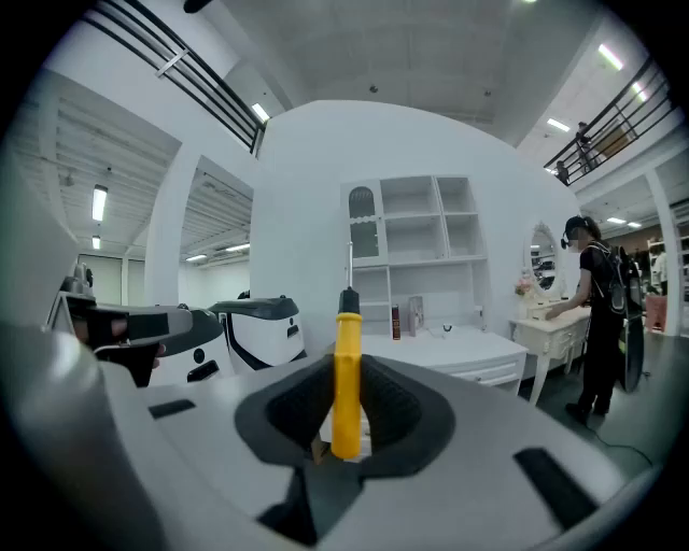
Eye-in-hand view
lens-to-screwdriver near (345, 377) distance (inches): 3.9
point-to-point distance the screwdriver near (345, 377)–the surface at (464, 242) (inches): 47.5
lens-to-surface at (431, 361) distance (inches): 21.7
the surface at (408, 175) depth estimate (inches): 32.2
